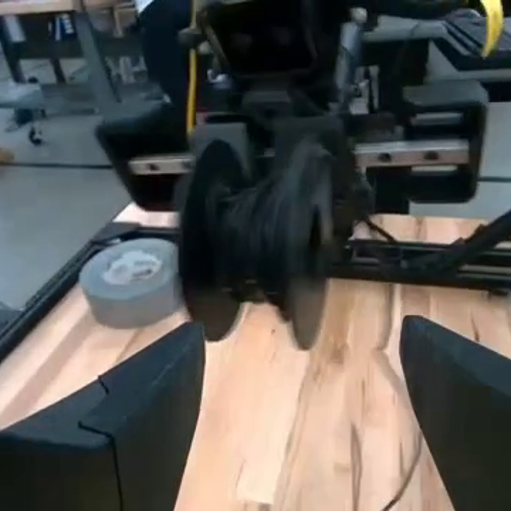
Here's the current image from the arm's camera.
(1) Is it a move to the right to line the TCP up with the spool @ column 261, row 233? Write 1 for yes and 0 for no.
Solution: 0
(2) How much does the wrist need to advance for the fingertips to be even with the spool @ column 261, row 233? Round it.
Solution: 4 cm
